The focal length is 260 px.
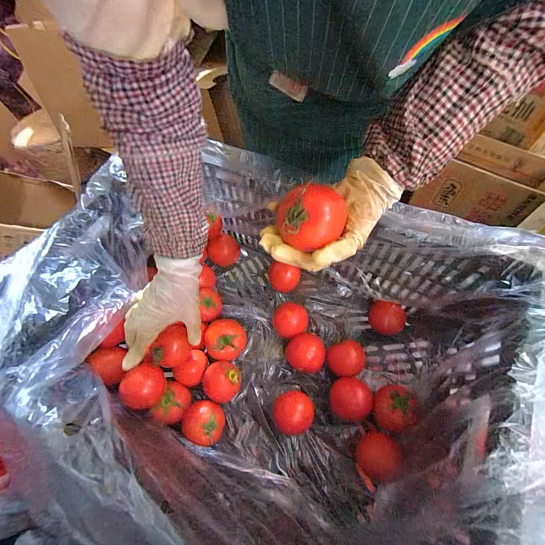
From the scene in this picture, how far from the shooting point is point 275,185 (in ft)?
1.280

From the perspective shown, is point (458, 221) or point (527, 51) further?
point (458, 221)

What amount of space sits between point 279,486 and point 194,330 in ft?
0.841

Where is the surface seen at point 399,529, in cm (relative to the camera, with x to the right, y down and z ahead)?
(13.9, 28.3, 29.0)

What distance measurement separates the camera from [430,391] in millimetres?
382

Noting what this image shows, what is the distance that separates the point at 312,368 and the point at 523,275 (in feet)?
0.973

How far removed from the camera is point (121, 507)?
221mm

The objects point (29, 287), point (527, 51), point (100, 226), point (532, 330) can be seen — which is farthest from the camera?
point (100, 226)

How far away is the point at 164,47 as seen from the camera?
0.741 feet

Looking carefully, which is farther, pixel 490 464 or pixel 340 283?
pixel 340 283

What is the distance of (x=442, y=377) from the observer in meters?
0.373

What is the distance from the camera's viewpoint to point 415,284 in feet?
1.357

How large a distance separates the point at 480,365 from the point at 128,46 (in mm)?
474

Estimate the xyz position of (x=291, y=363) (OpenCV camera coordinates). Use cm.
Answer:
(3.3, 15.4, 44.7)

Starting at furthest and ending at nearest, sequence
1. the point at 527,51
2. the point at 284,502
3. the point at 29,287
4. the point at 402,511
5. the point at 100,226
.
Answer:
the point at 100,226, the point at 284,502, the point at 29,287, the point at 402,511, the point at 527,51

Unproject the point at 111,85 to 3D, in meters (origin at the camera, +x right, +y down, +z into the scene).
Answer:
(-0.143, -0.167, 0.235)

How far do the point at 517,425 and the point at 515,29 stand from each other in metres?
0.324

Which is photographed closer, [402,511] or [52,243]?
[402,511]

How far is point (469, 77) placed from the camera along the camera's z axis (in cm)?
22.7

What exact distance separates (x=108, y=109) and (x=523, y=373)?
0.469 metres

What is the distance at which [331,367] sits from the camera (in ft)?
1.489

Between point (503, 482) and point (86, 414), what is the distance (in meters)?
0.388

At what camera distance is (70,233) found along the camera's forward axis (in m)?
0.380
